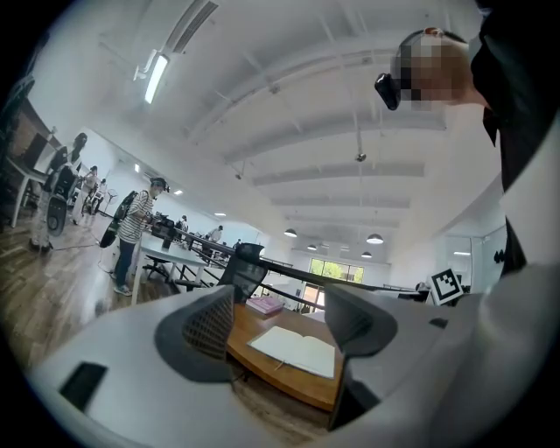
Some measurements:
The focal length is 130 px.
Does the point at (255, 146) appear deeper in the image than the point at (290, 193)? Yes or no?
no
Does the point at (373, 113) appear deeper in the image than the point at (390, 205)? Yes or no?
no
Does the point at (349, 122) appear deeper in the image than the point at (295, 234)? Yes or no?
no
